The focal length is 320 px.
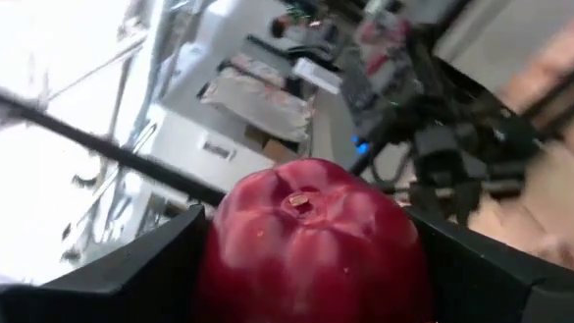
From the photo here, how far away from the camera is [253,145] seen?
5.138 meters

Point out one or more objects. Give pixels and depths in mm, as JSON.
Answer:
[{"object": "dark red pepper", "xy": [309, 249], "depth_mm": 73}]

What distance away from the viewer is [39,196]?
3.461 meters

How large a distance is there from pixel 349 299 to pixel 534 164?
0.593 meters

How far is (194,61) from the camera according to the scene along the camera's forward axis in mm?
4684

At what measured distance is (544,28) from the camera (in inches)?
67.50

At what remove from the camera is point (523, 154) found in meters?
0.536

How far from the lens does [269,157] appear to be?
510.6 cm

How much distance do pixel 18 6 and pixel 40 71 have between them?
0.647m

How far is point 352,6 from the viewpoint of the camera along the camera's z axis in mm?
3264

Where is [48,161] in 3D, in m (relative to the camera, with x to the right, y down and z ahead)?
(-2.755, 0.000, 3.549)

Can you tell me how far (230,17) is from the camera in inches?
176.73

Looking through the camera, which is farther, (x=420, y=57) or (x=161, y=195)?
(x=161, y=195)

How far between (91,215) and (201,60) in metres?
2.645

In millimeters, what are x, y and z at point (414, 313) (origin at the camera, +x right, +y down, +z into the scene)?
(31, 38, 79)

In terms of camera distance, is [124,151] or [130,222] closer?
[124,151]

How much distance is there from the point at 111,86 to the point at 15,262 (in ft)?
7.782

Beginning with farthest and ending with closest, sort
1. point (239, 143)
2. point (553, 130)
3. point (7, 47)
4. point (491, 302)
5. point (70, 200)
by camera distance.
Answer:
point (239, 143)
point (70, 200)
point (7, 47)
point (553, 130)
point (491, 302)
